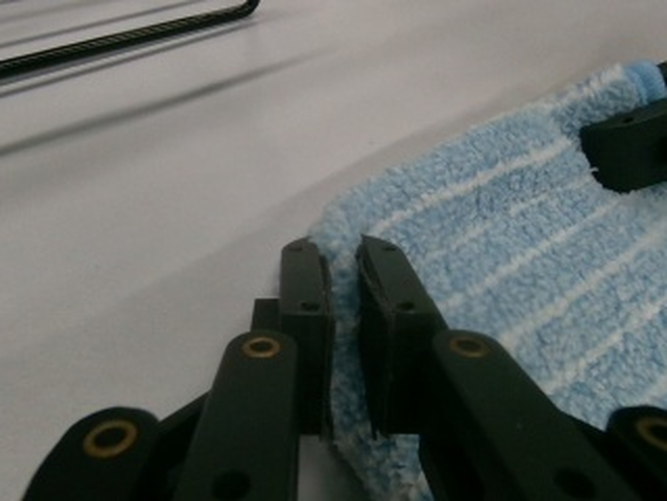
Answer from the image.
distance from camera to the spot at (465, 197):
12.4 cm
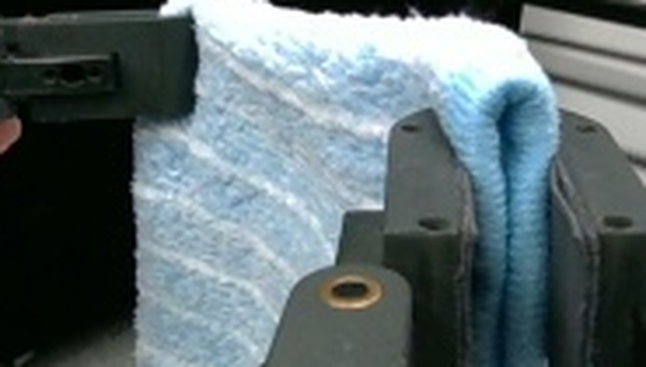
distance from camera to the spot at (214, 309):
19.4 cm
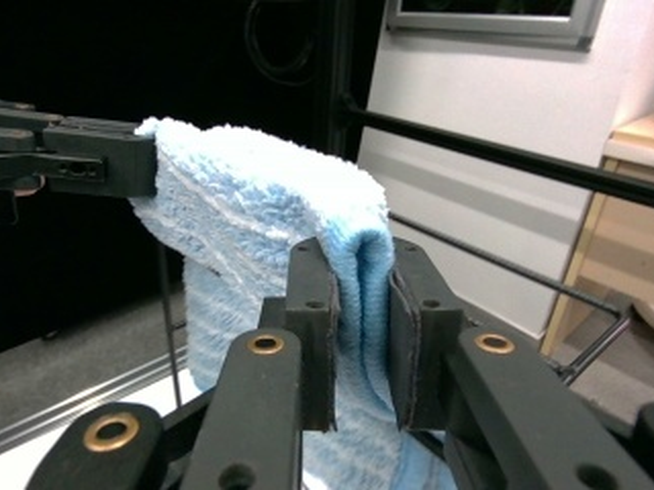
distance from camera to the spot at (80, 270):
132.9 cm
